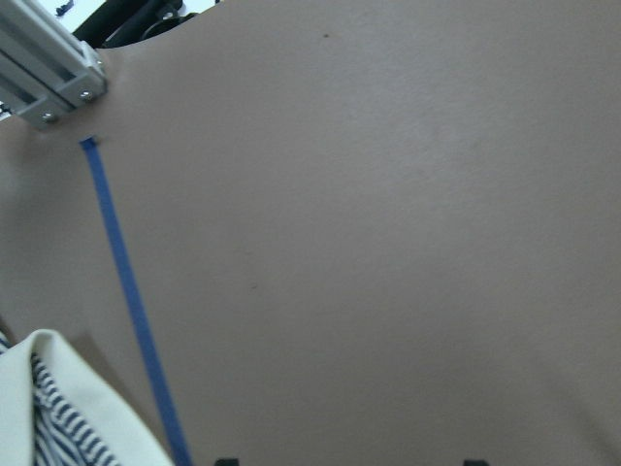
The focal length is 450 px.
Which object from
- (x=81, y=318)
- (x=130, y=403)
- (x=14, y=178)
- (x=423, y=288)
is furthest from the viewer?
(x=14, y=178)

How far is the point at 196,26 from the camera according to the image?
1.113 ft

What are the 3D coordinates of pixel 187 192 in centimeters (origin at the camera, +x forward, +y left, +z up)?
(29.5, 8.2, 2.6)

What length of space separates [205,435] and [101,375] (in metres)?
0.08

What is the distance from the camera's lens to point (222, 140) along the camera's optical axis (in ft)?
0.99

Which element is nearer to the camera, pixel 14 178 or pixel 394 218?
pixel 394 218

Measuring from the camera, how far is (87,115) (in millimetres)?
336

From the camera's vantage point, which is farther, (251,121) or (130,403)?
(251,121)

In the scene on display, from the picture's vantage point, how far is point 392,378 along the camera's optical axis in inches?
9.06

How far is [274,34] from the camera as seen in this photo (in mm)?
319

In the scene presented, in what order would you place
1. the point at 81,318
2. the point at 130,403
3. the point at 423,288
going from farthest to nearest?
1. the point at 81,318
2. the point at 130,403
3. the point at 423,288

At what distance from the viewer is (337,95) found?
11.46 inches

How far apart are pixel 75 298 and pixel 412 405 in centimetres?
21.9

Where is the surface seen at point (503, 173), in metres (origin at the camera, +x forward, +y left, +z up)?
(0.250, -0.106, 0.032)

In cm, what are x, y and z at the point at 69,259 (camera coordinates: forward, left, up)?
(30.2, 16.3, -1.9)

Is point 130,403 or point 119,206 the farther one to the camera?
point 119,206

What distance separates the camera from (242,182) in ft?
0.94

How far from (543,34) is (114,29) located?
37.2cm

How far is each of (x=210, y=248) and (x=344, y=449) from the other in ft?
0.45

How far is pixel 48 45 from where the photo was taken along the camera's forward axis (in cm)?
28.6

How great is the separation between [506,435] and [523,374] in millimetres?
29

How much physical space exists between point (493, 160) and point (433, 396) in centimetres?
13.3

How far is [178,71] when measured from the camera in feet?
1.08
